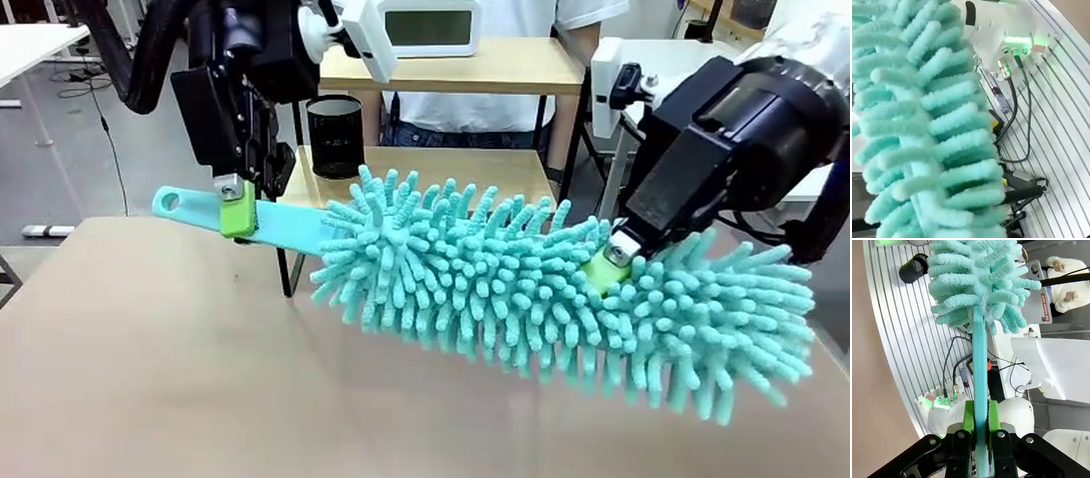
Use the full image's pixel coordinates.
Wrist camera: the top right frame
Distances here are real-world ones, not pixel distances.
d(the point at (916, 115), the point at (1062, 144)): 24.0 inches
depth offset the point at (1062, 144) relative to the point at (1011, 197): 5.0 inches
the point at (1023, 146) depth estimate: 31.6 inches
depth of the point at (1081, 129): 25.3 inches
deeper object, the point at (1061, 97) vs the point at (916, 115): the point at (1061, 97)
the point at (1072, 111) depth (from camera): 26.1 inches
